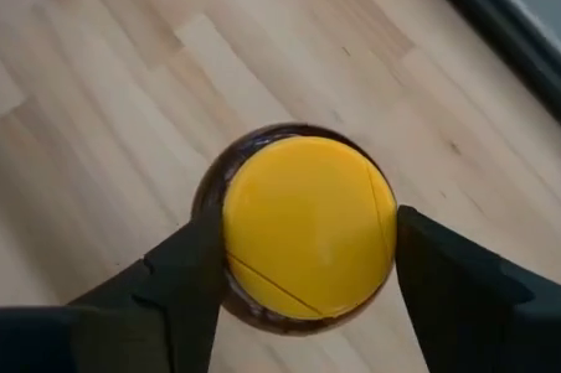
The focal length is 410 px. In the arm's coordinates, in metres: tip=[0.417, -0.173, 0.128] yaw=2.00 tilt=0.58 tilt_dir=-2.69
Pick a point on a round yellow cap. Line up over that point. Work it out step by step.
Round yellow cap: at (309, 232)
Where the gripper would land: (314, 224)
Offset right in the image ≈ -0.001 m
Offset up in the image ≈ -0.003 m
Image right, in the arm's axes = (cos(yaw), sin(yaw)) = (cos(2.00), sin(2.00)) = (-0.416, 0.909)
Image up, in the arm's axes = (-sin(yaw), cos(yaw)) = (-0.909, -0.416)
Move = offset right × image right + offset up × image up = -0.001 × (-0.416, 0.909) + (-0.003) × (-0.909, -0.416) = (0.003, 0.000) m
Goal = tip + move = (0.417, -0.173) + (0.003, 0.000) = (0.420, -0.173) m
Length of the move = √(0.003² + 0.000²) = 0.003 m
Lined up to begin with (within 0.02 m)? 0.003 < 0.02, so yes
